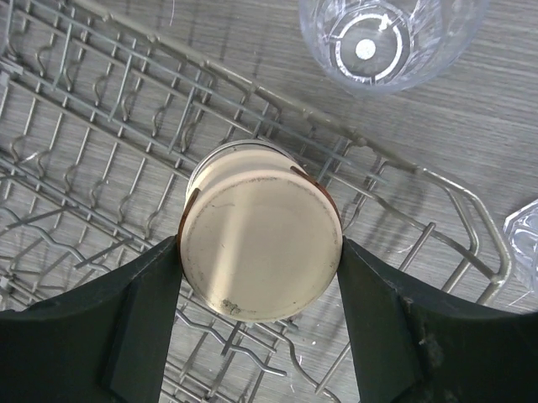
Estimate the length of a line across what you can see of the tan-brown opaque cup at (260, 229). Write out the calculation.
Actual size ≈ 6.3 cm
Edges: (197, 294), (310, 178)
Apparent size = sqrt((310 - 197)^2 + (294 - 178)^2) = 162 px
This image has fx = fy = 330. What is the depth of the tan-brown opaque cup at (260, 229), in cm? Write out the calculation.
Depth = focal length * actual size / apparent size = 330 * 6.3 / 162 = 12.8 cm
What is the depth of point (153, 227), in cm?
29.3
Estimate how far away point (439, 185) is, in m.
0.243
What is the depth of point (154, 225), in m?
0.293
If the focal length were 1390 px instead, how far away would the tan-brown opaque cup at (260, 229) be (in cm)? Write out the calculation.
Depth = focal length * actual size / apparent size = 1390 * 6.3 / 162 = 54.1 cm
